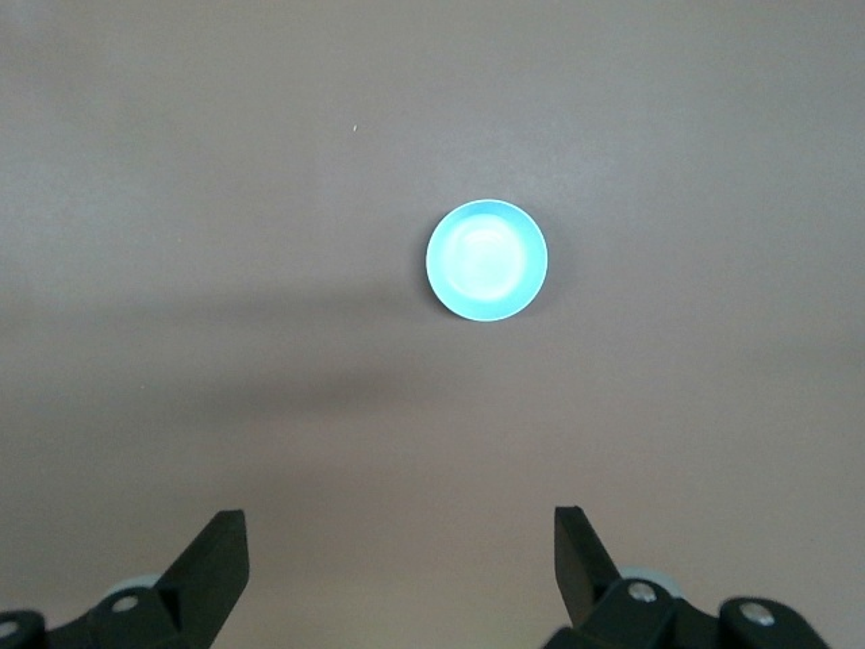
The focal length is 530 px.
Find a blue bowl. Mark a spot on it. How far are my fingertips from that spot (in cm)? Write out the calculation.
Where the fingertips would meet: at (401, 517), depth ≈ 16.4 cm
Blue bowl: at (487, 258), depth ≈ 55.4 cm
Ahead = object depth − fingertip depth = 55.4 − 16.4 = 39.0 cm
Right of the fingertips ≈ 6.5 cm
Down from the fingertips ≈ -13.1 cm
Straight-line distance = √(ahead² + right² + down²) = √(39.0² + 6.5² + (-13.1)²) = 41.7 cm
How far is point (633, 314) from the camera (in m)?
0.567
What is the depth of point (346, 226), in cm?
55.2
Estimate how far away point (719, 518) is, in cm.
61.2
